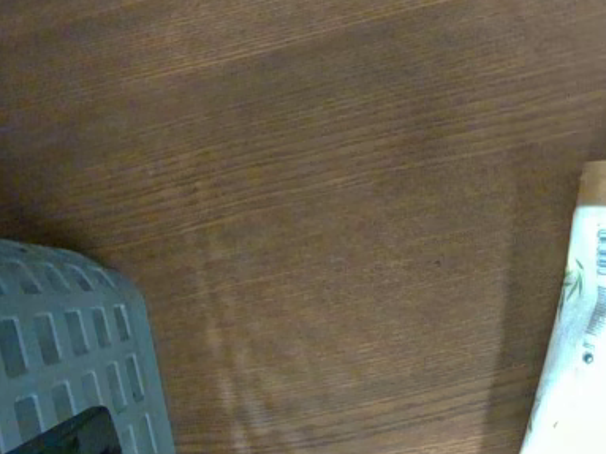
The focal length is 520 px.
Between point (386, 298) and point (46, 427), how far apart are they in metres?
0.200

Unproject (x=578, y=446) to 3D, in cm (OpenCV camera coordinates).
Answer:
(16.3, 13.0, 27.8)

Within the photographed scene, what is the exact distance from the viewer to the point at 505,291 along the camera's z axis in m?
0.318

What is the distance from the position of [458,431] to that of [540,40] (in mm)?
262

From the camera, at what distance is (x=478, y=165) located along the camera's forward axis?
0.327 meters

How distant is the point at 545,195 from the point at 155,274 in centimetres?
27.3

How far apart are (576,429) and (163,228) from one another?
0.991ft

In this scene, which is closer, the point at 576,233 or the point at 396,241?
the point at 576,233

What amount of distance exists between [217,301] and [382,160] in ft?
0.492

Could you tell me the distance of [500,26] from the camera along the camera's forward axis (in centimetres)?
32.8

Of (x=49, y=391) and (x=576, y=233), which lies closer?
(x=49, y=391)

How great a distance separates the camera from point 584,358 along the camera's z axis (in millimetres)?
274

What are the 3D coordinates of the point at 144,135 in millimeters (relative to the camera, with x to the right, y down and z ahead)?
(-111, -65, 389)

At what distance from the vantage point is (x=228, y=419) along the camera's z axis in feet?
1.190

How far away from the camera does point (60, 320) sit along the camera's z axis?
273mm

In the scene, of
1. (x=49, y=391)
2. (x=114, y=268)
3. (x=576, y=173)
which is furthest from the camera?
(x=114, y=268)

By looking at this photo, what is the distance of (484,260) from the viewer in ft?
1.058

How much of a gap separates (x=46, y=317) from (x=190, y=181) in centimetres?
14.5

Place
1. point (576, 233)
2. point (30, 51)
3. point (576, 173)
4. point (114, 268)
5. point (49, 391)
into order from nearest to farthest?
1. point (49, 391)
2. point (576, 233)
3. point (576, 173)
4. point (114, 268)
5. point (30, 51)

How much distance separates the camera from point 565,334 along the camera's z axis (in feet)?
0.920

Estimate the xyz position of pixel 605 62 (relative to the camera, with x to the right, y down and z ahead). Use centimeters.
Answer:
(19.3, -10.6, 30.9)

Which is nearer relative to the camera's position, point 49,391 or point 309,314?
point 49,391

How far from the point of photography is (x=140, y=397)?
328mm
